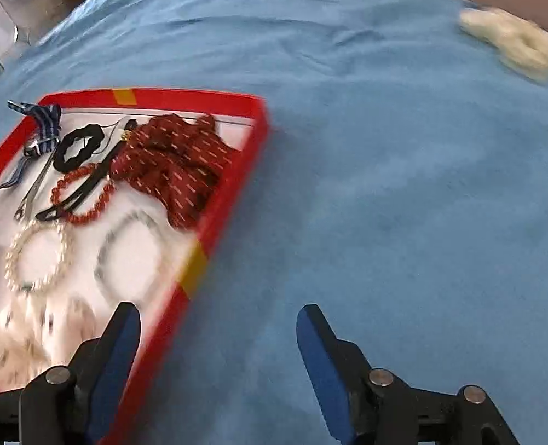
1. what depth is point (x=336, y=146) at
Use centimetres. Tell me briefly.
Depth: 22.8 cm.
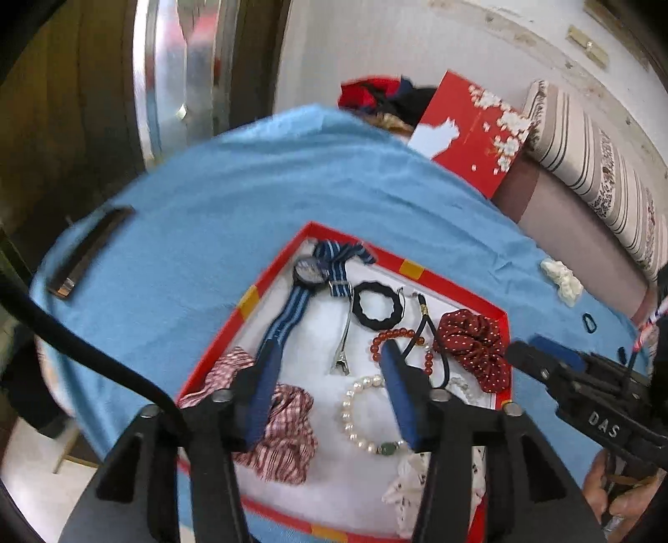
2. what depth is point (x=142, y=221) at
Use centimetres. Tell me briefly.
Depth: 26.0 cm.
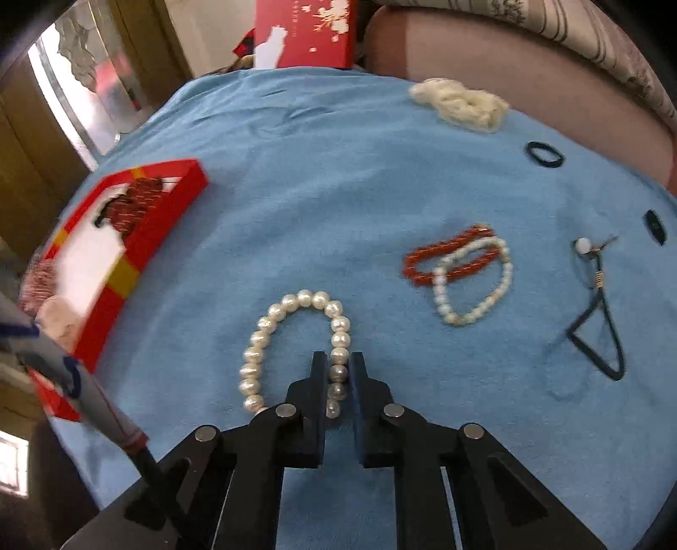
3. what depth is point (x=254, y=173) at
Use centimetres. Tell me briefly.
Depth: 21.1 cm.
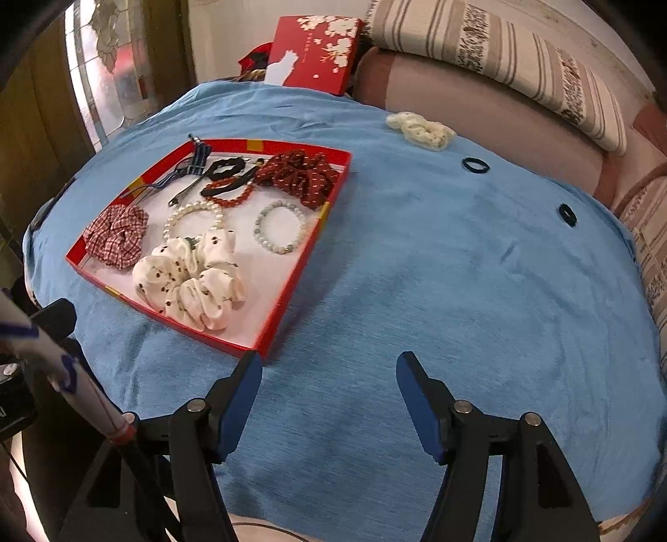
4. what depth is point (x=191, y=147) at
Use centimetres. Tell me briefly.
Depth: 32.0 cm.
